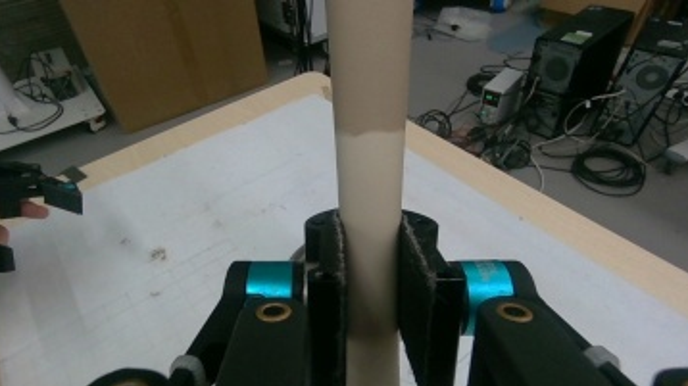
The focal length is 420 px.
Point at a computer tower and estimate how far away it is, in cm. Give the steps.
Position in the image: (660, 50)
Opposite edges: (621, 67), (666, 92)
Apparent span = sqrt((666 - 621)^2 + (92 - 67)^2) = 51 px
Actual span ≈ 16.6 cm
Depth = focal length * actual span / apparent span = 420 * 16.6 / 51 = 136.7 cm
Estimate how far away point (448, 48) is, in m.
2.293
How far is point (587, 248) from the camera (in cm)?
43.5
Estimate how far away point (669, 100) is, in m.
1.695
